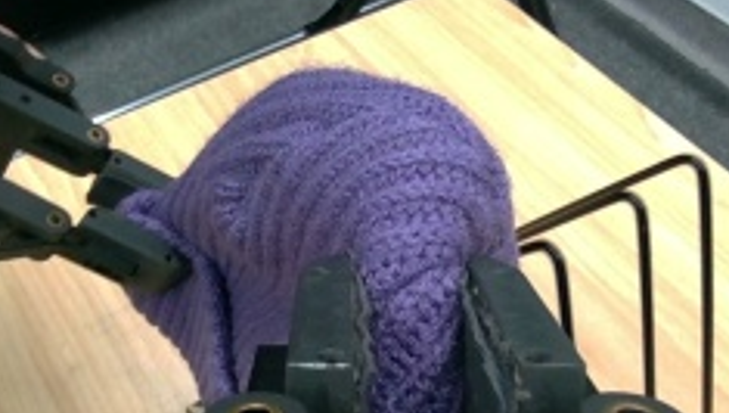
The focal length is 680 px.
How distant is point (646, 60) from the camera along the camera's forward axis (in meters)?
1.458

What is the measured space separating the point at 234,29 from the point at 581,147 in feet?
3.984

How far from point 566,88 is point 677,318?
0.188 metres

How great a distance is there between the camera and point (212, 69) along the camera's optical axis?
144.3 centimetres

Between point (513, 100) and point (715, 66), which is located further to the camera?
point (715, 66)

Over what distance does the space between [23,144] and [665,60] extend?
1468 millimetres

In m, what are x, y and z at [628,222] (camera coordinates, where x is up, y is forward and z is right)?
(-0.010, 0.409, 0.158)

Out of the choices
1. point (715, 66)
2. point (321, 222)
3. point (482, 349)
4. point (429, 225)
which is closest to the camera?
point (482, 349)

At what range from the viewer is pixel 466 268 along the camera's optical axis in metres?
0.104

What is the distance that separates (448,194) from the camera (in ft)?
0.380

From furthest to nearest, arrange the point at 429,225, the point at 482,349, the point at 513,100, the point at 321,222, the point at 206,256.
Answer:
the point at 513,100
the point at 206,256
the point at 321,222
the point at 429,225
the point at 482,349

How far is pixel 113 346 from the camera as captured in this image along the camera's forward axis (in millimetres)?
352

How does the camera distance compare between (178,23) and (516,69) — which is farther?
(178,23)

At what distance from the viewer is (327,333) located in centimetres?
8.0

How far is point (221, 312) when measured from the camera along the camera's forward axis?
0.204 meters

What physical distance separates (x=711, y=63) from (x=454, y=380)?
1.545 metres

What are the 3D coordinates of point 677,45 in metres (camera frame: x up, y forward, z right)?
(0.340, 1.481, 0.666)

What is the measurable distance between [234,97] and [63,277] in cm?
17.2

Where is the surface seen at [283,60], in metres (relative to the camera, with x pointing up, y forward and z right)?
(0.105, 0.502, -0.059)

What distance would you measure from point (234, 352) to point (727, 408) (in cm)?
26.6

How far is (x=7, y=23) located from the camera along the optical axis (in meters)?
1.455

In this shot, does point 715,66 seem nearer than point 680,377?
No

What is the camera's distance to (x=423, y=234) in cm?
10.5
